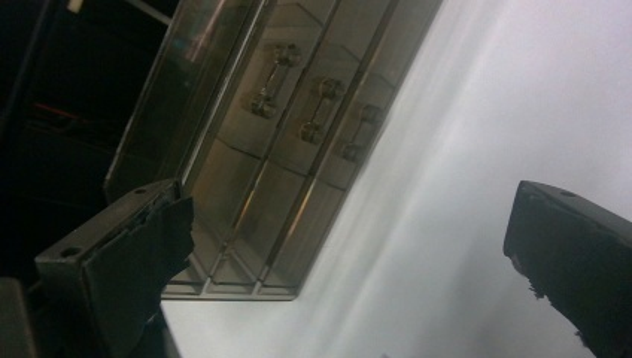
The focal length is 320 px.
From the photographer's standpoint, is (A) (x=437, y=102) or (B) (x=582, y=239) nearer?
(B) (x=582, y=239)

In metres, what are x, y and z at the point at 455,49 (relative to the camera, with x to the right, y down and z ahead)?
(0.080, -0.074, 0.184)

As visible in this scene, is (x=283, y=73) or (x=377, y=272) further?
(x=377, y=272)

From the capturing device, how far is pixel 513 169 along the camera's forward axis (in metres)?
0.149

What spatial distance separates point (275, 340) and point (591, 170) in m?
0.205

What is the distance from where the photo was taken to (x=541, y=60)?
5.98 inches

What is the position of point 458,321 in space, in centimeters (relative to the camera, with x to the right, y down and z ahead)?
(6.6, 6.6, 14.9)

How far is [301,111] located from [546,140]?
0.114 m

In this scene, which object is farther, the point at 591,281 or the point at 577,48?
the point at 577,48

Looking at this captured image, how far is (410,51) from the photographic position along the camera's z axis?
0.196 meters

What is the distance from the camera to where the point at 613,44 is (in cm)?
13.5

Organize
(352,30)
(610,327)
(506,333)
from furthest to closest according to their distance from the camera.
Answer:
(352,30) → (506,333) → (610,327)

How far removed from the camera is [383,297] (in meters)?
0.177

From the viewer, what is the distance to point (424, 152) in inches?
7.15

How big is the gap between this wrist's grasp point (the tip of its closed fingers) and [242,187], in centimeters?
6.8

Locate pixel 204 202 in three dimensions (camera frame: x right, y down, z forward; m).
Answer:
(-0.053, 0.011, 0.154)

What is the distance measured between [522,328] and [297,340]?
5.21 inches

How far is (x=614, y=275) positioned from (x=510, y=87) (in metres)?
0.124

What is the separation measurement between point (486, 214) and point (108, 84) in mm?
1495

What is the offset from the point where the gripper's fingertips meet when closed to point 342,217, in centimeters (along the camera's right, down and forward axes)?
(0.7, 1.7, 9.7)

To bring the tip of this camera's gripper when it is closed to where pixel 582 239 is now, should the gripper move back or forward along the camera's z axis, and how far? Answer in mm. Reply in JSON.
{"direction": "back", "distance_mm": 48}

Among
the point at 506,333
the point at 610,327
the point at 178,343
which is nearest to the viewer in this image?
the point at 610,327

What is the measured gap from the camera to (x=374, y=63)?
0.183m

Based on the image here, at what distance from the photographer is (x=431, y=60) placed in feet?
0.632

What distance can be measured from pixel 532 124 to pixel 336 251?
0.127 meters

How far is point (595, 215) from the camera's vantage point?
0.066 metres

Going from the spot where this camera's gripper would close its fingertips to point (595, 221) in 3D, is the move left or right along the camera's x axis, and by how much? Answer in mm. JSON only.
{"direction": "right", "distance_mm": 46}
